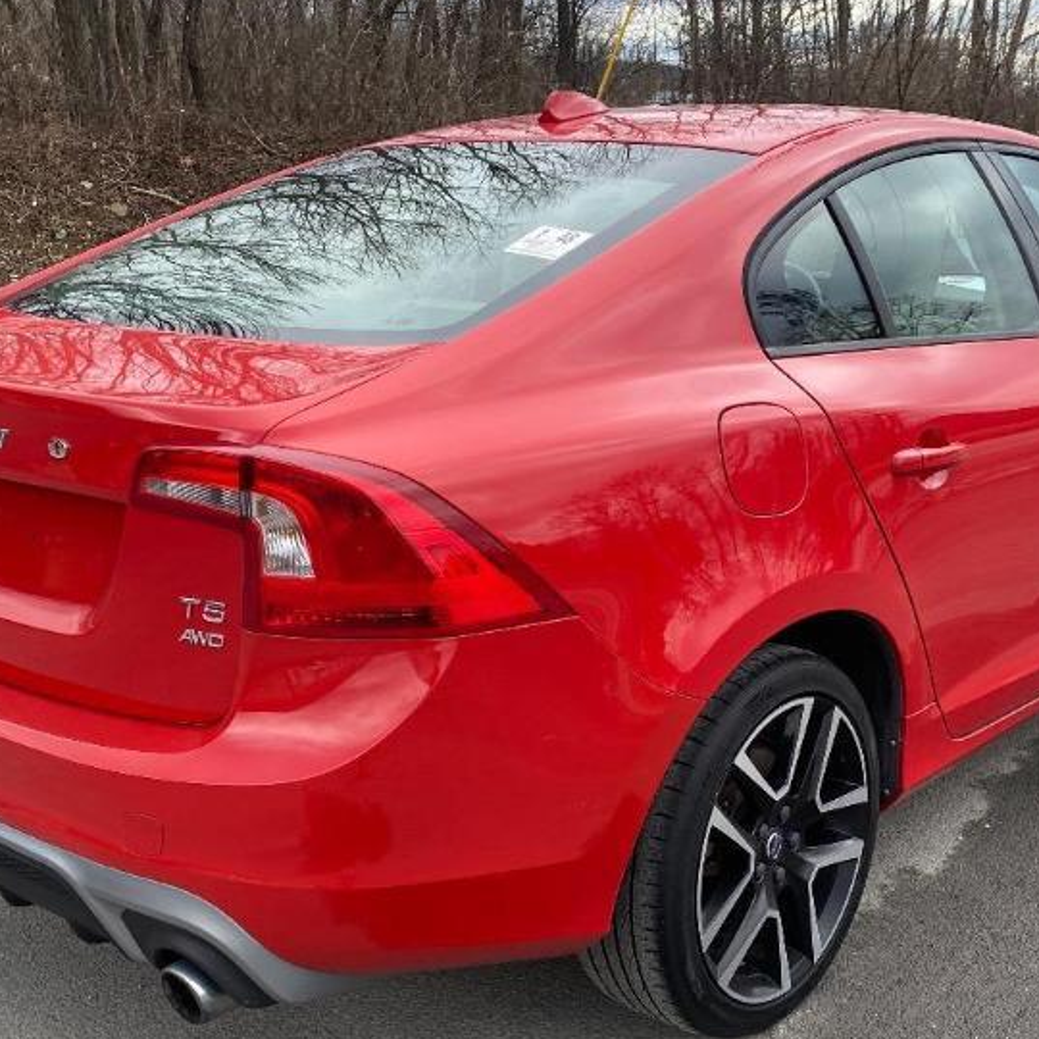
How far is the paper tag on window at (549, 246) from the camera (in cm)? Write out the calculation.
Opposite edges: (504, 252), (593, 235)
Actual size ~ 15.6 cm
Size in the image = sqrt((593 - 504)**2 + (252 - 235)**2) = 91 px
Focal length ~ 1530 px
Depth = focal length * actual size / size in the image = 1530 * 15.6 / 91 = 262.3 cm
